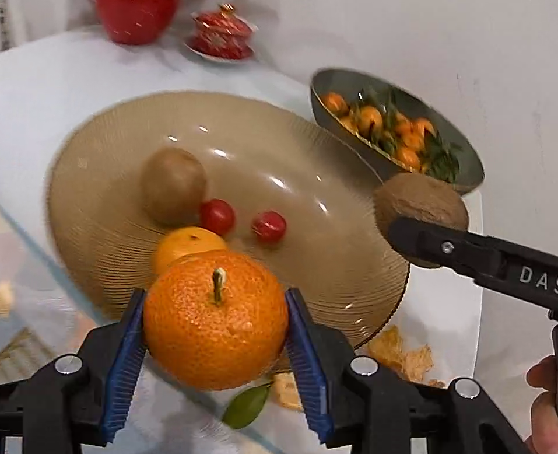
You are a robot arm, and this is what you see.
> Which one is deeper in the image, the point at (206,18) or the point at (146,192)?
The point at (206,18)
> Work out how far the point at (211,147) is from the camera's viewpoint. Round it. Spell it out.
Thirty-four centimetres
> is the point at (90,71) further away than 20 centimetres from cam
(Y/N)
Y
